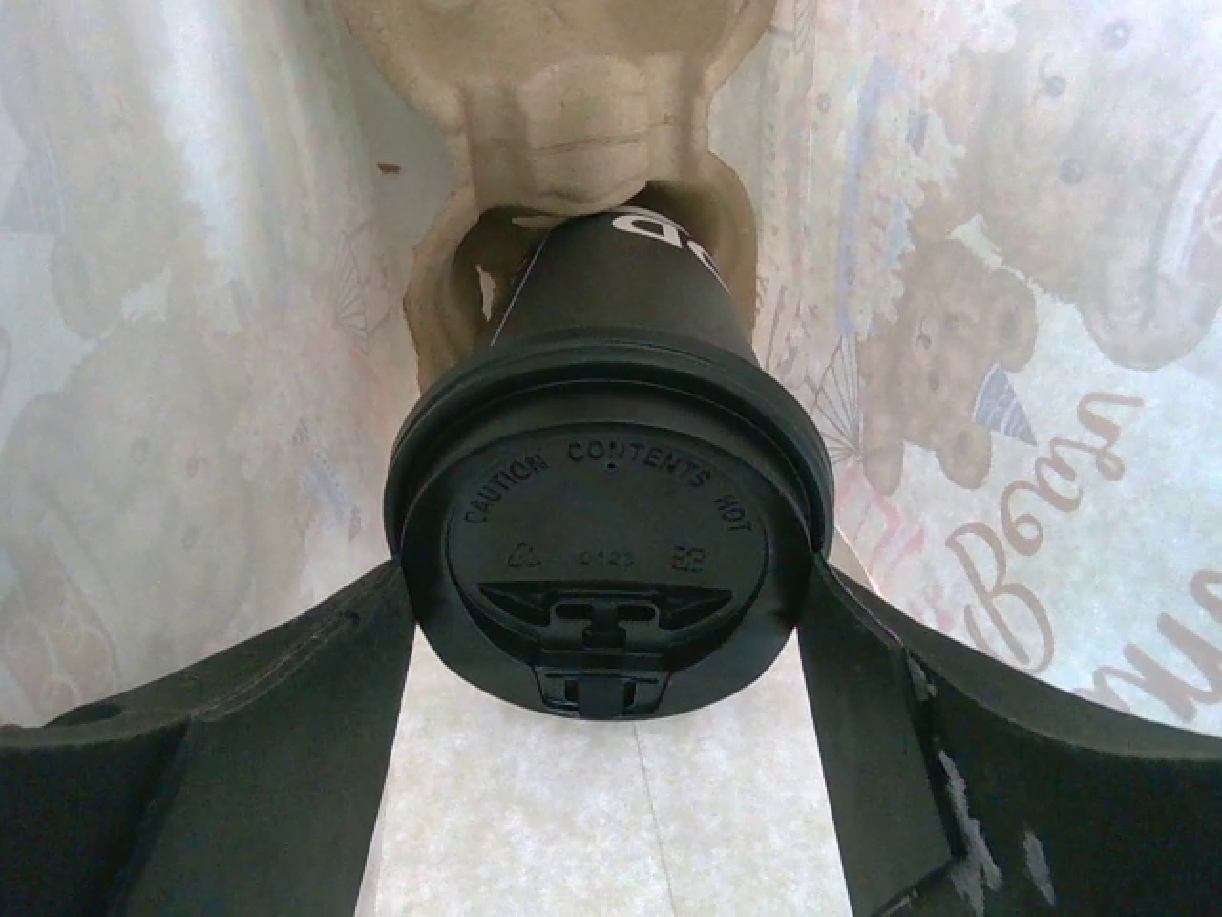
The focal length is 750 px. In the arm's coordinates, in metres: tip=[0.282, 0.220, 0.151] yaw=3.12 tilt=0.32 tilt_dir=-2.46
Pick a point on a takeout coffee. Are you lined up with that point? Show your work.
Takeout coffee: at (611, 545)
Where the gripper would land: (604, 563)
Offset right in the picture ≈ -0.002 m
Offset up in the picture ≈ 0.019 m
Picture right, in the arm's axes = (cos(yaw), sin(yaw)) = (cos(3.12), sin(3.12)) = (-1.000, 0.022)
Picture up, in the arm's axes = (-sin(yaw), cos(yaw)) = (-0.022, -1.000)
Move = offset right × picture right + offset up × picture up = -0.002 × (-1.000, 0.022) + 0.019 × (-0.022, -1.000) = (0.002, -0.019) m
New position = tip + move = (0.282, 0.220) + (0.002, -0.019) = (0.284, 0.201) m
Distance to move = √(0.002² + (-0.019)²) = 0.019 m
Lined up (within 0.02 m)? 0.019 < 0.02, so yes
